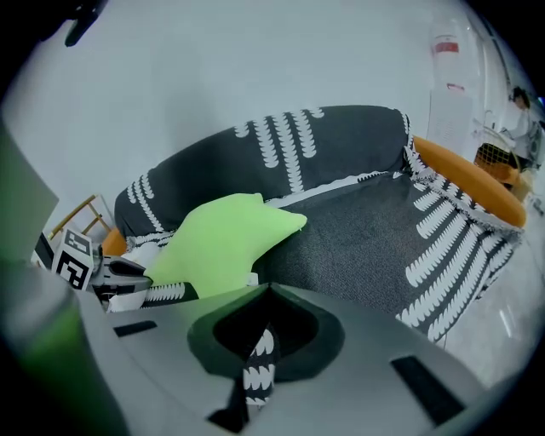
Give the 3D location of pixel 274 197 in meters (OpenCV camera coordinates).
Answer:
(0.009, -0.088, 0.467)

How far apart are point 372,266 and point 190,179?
1.951 feet

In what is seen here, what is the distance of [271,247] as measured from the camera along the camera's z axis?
0.277 m

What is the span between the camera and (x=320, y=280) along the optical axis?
0.226 meters

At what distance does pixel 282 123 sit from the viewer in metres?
0.356

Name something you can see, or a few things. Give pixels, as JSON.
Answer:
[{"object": "star pillow", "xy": [217, 243]}]

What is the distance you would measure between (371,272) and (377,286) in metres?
0.031

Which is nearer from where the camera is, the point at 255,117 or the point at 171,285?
the point at 171,285

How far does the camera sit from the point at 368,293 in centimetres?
18.5

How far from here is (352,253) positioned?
0.247 m

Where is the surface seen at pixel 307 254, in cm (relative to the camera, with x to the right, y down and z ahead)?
(7.8, 7.3, 27.2)

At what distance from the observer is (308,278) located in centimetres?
23.4

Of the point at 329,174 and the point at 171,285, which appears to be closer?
the point at 171,285

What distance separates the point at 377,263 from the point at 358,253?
0.047 meters

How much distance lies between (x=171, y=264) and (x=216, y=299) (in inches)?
8.09

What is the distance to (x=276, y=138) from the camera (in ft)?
1.222

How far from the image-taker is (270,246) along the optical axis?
0.272 metres

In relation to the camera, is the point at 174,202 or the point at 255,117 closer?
the point at 255,117
